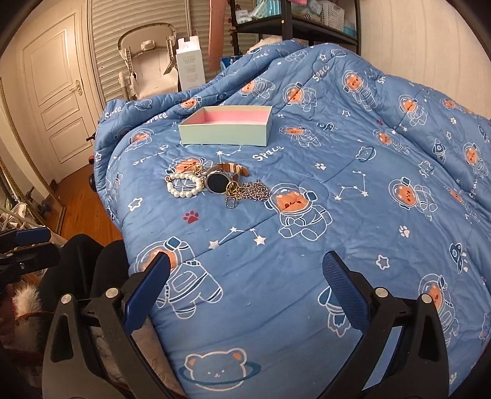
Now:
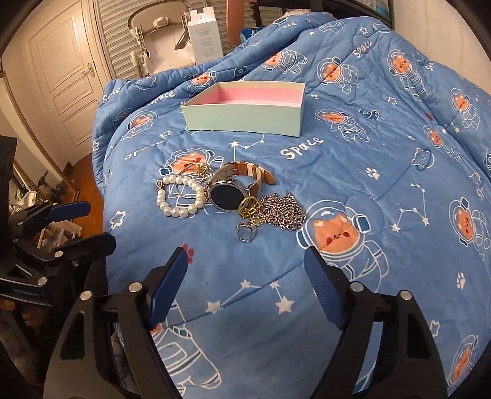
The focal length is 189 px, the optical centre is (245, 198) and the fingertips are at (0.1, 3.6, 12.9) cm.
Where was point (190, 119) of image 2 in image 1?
[184, 135]
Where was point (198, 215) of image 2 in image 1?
[198, 196]
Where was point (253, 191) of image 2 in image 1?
[235, 178]
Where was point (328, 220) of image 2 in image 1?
[285, 194]
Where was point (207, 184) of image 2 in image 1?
[203, 176]
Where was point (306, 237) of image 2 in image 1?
[271, 203]
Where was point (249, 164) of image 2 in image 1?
[231, 164]
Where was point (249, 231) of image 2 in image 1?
[233, 202]
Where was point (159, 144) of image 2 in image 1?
[161, 154]
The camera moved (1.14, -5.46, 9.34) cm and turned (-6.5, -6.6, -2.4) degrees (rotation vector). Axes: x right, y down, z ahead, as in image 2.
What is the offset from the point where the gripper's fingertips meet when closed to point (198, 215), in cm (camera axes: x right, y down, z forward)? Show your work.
Same point in image 1: (198, 196)
Lens distortion: small
With the camera's turn undone = (198, 196) rotated by (6.5, 6.6, 2.4) degrees = (221, 173)
Disparity in y = 173 - 215 = -42 px
Pixels from centre = 173 - 198 = -25 px
Depth = (focal length × move down - pixels from centre × move ahead) / disparity = (189 × (-5.46) - (-25) × 9.34) / (-42) = (-1031.94 - (-233.5)) / (-42) = -798.44 / (-42) = 19.0 cm
Right of the camera = (x - centre x) × depth / focal length = (198 - 245) × 19.0 / 189 = -4.7 cm
Down from the camera = (y - centre y) × depth / focal length = (215 - 198) × 19.0 / 189 = 1.7 cm
Offset = (right, down, depth) - fingertips = (-4.7, 1.7, 19.0) - (0.1, 3.6, 12.9) = (-4.8, -1.9, 6.1) cm
Would closing now pinch that exact spot? no
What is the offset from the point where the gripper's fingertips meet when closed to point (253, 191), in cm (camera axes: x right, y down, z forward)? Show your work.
Same point in image 1: (235, 178)
Lens distortion: small
With the camera's turn undone = (235, 178) rotated by (6.5, 6.6, 2.4) degrees = (258, 156)
Disparity in y = 156 - 191 = -35 px
Pixels from centre = 156 - 198 = -42 px
Depth = (focal length × move down - pixels from centre × move ahead) / disparity = (189 × (-5.46) - (-42) × 9.34) / (-35) = (-1031.94 - (-392.28)) / (-35) = -639.66 / (-35) = 18.3 cm
Right of the camera = (x - centre x) × depth / focal length = (253 - 245) × 18.3 / 189 = 0.8 cm
Down from the camera = (y - centre y) × depth / focal length = (191 - 198) × 18.3 / 189 = -0.7 cm
Offset = (right, down, depth) - fingertips = (0.8, -0.7, 18.3) - (0.1, 3.6, 12.9) = (0.7, -4.3, 5.4) cm
Would closing now pinch that exact spot? no
